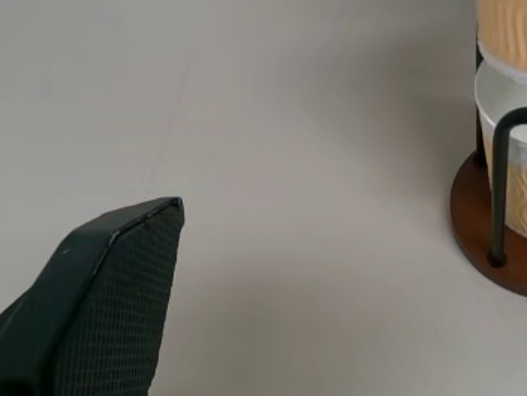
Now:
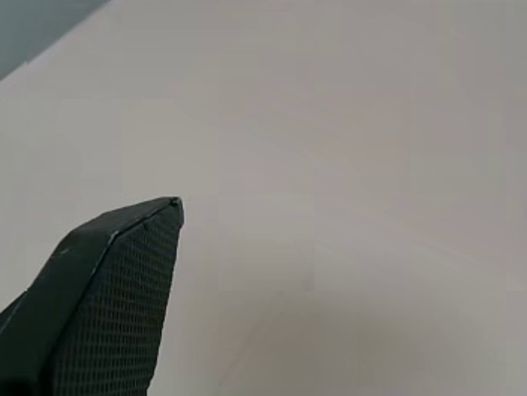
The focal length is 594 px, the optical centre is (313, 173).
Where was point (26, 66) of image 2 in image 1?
out of view
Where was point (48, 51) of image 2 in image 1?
out of view
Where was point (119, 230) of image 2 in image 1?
on the gripper
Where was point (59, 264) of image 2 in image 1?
on the gripper
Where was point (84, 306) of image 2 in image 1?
on the gripper
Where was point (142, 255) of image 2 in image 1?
on the gripper
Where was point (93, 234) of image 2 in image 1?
on the gripper
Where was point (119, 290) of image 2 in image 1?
on the gripper
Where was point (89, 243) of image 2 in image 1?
on the gripper
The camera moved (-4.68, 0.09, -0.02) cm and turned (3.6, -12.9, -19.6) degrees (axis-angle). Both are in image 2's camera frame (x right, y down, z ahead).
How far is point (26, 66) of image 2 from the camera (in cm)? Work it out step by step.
In image 1: out of view, so can't triangulate
Depth by eye: about 63.1 cm
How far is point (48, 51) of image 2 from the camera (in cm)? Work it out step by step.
In image 1: out of view, so can't triangulate
Depth by eye: about 64.7 cm
